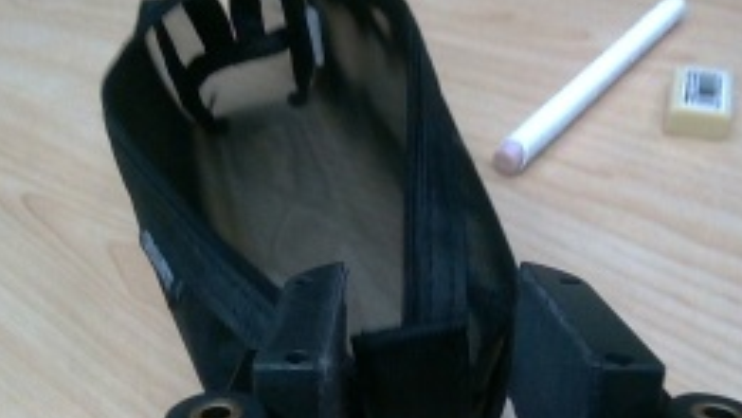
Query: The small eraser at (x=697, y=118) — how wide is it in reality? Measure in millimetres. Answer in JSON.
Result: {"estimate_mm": 23}
